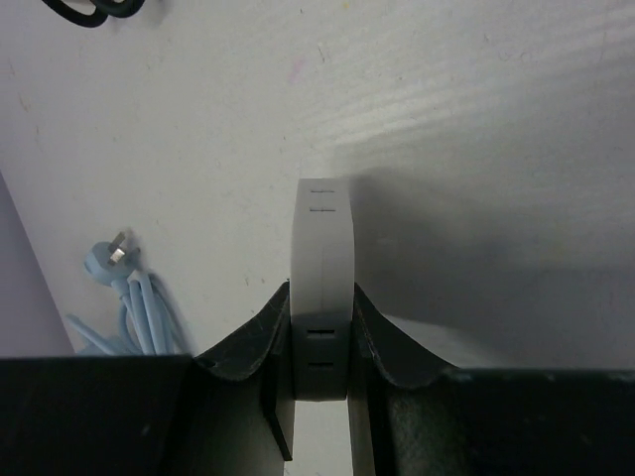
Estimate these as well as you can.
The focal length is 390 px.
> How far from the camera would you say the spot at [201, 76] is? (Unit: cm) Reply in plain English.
Relative to the camera, the spot at [201, 76] sits at a depth of 18.8 cm.
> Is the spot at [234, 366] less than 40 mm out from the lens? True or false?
False
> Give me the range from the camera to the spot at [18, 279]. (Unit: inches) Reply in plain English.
In camera coordinates, the spot at [18, 279] has a depth of 26.4 in.
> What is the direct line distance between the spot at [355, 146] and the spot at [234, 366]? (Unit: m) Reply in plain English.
The distance of the spot at [355, 146] from the spot at [234, 366] is about 0.093 m.
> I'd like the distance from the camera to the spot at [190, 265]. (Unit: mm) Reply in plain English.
Measured from the camera, the spot at [190, 265] is 261 mm away.
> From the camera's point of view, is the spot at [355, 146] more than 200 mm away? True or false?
False
